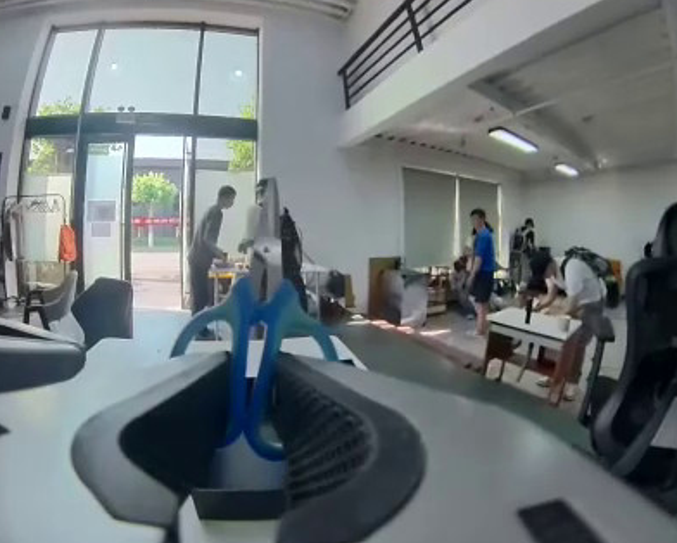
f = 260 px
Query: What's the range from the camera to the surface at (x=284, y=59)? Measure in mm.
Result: It's 3086 mm away.
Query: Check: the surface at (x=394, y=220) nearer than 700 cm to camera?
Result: yes
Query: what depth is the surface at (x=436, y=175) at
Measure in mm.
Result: I'd say 4722 mm.
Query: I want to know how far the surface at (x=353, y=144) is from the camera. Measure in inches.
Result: Roughly 139.7 in from the viewpoint.
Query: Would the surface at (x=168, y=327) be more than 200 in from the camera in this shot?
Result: no
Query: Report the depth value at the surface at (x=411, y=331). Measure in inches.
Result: About 151.8 in from the camera.
